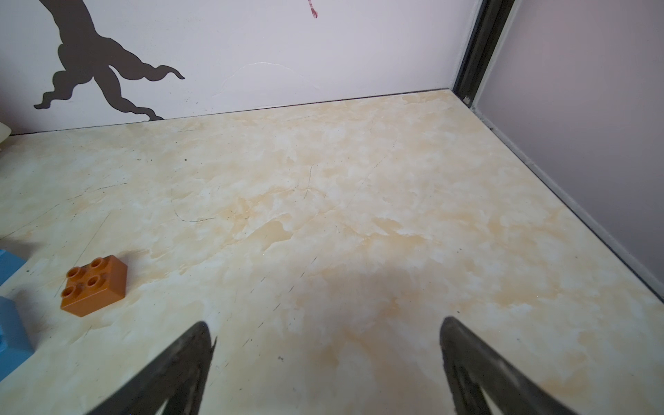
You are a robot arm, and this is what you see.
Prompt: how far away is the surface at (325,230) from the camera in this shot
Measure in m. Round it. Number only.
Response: 0.23

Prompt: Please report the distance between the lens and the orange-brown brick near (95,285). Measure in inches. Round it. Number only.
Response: 7

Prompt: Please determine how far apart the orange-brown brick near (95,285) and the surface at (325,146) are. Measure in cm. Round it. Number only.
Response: 26

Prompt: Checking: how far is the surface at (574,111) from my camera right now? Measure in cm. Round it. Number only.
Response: 26

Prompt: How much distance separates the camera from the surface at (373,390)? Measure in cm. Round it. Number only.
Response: 15

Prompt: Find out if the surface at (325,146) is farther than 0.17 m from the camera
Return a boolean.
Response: true

